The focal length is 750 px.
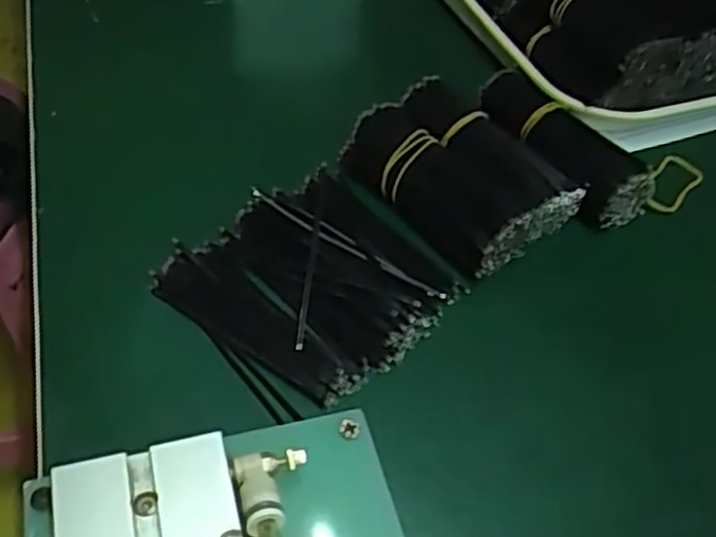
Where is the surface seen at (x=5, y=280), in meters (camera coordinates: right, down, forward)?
(-0.352, 0.012, 0.754)

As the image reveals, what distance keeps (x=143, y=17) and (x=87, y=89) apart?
0.121m

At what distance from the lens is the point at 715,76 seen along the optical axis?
44.1 centimetres

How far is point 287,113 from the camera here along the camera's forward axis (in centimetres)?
63.0

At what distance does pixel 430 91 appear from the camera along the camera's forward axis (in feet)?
1.307

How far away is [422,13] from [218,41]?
15.2 centimetres

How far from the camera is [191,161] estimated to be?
2.300ft

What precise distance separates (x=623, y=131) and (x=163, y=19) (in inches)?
13.03

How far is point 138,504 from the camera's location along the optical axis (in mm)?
238

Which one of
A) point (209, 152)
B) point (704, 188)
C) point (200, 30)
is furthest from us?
point (209, 152)

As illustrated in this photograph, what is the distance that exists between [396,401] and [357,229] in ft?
0.291

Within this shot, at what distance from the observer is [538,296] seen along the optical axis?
0.352 meters

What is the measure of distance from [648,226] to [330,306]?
0.589 ft

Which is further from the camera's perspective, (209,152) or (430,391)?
(209,152)

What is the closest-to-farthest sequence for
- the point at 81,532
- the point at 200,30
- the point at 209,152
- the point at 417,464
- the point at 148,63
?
1. the point at 81,532
2. the point at 417,464
3. the point at 200,30
4. the point at 148,63
5. the point at 209,152

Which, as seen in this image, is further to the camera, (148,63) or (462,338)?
(148,63)

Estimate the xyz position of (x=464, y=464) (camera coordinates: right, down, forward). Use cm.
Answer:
(4.2, 7.7, 29.8)

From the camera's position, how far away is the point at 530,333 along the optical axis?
0.339m

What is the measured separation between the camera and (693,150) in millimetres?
451

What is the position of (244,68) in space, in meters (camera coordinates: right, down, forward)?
(-0.088, -0.155, 0.585)

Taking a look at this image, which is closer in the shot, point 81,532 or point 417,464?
point 81,532

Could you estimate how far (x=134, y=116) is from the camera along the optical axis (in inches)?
26.07

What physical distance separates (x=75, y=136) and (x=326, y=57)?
0.272 m
